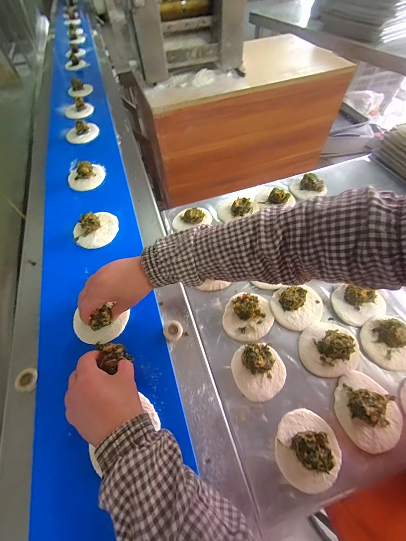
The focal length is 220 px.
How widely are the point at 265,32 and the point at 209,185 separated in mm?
1389

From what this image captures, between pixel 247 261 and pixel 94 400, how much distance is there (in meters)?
0.236

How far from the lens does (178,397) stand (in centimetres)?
32.0

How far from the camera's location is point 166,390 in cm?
32.1

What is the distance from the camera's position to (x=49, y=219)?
50.1cm

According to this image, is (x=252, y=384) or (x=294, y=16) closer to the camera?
(x=252, y=384)

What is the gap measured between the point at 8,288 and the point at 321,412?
1.161 m

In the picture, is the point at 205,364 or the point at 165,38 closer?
the point at 205,364

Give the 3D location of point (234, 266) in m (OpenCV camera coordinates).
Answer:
(0.041, -0.005, 0.287)

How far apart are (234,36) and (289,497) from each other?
131.0cm

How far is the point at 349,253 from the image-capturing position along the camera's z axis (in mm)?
209

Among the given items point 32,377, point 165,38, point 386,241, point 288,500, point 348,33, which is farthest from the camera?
point 348,33

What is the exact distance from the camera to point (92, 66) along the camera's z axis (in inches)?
40.58

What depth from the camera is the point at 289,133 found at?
108.8 centimetres

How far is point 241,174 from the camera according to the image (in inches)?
44.92

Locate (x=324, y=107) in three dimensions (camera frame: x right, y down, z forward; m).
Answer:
(0.579, -0.776, 1.052)

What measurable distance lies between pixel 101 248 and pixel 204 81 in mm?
833

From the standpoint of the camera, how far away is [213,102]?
82.7 centimetres

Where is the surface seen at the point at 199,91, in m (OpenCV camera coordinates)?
(-0.014, -0.683, 0.842)

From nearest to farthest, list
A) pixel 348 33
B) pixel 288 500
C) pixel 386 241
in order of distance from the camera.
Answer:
pixel 386 241, pixel 288 500, pixel 348 33

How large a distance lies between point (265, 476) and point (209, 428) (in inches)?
3.78

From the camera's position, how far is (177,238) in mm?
316
